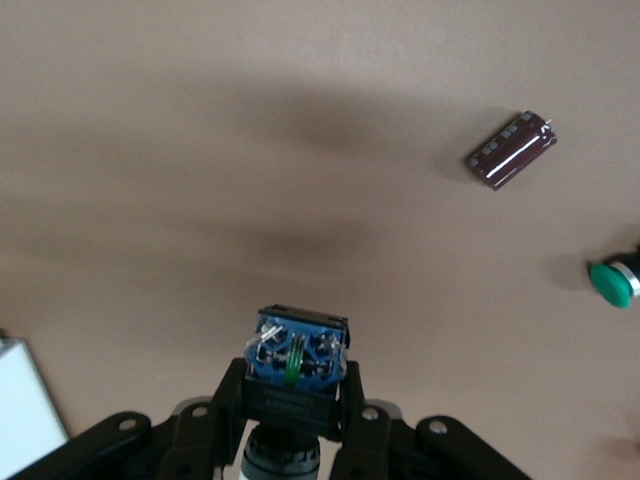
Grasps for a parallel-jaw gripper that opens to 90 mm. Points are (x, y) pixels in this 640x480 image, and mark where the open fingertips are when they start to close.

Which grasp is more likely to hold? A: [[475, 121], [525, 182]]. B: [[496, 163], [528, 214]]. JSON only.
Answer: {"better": "A", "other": "finger_hits_object"}

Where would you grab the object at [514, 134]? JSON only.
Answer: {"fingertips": [[484, 122], [526, 173]]}

